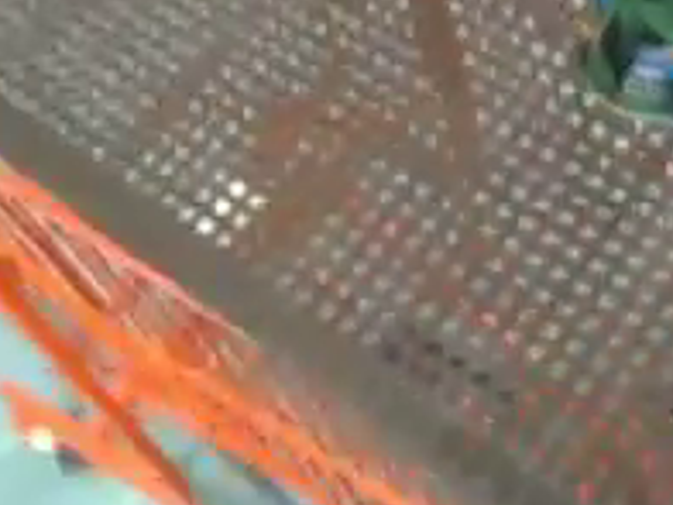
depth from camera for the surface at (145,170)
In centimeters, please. 50.9 cm.
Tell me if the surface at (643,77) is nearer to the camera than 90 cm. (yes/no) Yes.
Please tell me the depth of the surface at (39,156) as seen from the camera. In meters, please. 0.450 m.
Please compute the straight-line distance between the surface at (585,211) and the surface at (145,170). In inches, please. 7.5 in.
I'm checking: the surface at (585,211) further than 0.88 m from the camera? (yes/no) No.
